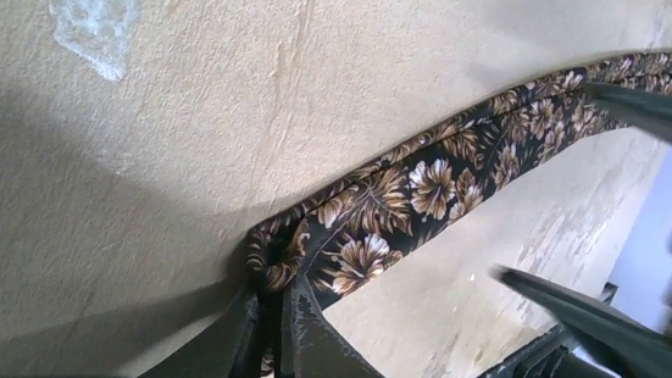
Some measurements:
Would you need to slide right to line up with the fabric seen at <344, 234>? yes
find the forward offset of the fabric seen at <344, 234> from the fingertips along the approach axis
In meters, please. 0.020 m
